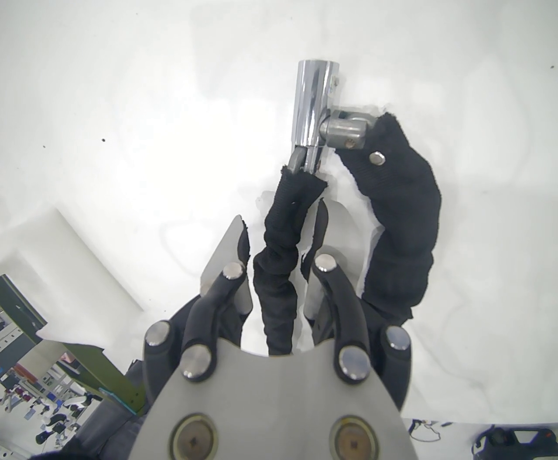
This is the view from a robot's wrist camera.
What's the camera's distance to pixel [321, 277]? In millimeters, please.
About 85 mm from the camera.
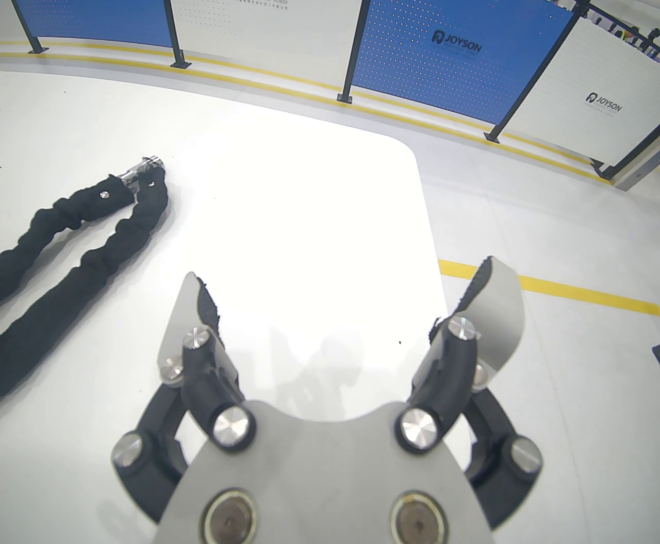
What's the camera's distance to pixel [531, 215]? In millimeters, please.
About 1639 mm from the camera.
